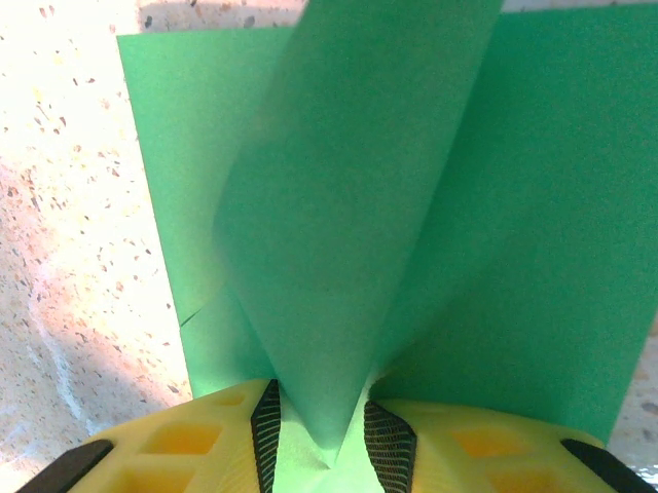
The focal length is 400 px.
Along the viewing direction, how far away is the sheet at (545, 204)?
About 5.9cm.

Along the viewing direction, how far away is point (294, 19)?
About 6.4cm.

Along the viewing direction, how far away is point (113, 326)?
About 12.4cm.

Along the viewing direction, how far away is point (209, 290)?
About 9.7cm.

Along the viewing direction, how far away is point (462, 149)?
About 6.1cm.

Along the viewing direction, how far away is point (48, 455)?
About 19.8cm.

